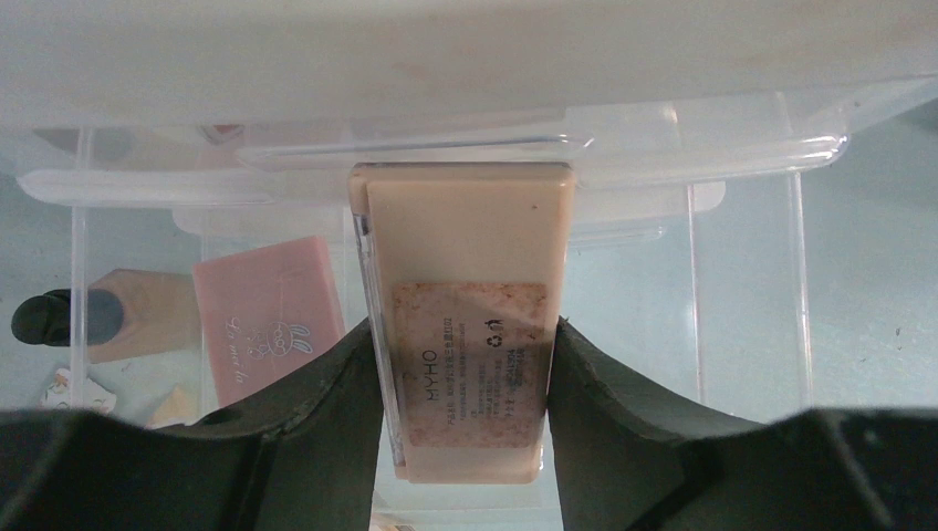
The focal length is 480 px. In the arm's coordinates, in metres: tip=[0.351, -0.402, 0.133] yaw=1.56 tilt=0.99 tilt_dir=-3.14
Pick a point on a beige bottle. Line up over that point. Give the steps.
Beige bottle: at (460, 224)
Spot straight below the gripper: (466, 324)
Offset right in the picture ≈ 0.001 m
Offset up in the picture ≈ 0.023 m
Picture right, in the arm's axes = (cos(yaw), sin(yaw)) = (cos(1.56), sin(1.56)) = (0.011, 1.000)
Picture up, in the arm's axes = (-sin(yaw), cos(yaw)) = (-1.000, 0.011)
Move = offset right × picture right + offset up × picture up = 0.001 × (0.011, 1.000) + 0.023 × (-1.000, 0.011) = (-0.023, 0.001) m
New position = tip + move = (0.351, -0.402) + (-0.023, 0.001) = (0.328, -0.401) m
Length of the move = √((-0.023)² + 0.001²) = 0.023 m
Lined up before the move (within 0.02 m)? 0.023 ≥ 0.02, so no
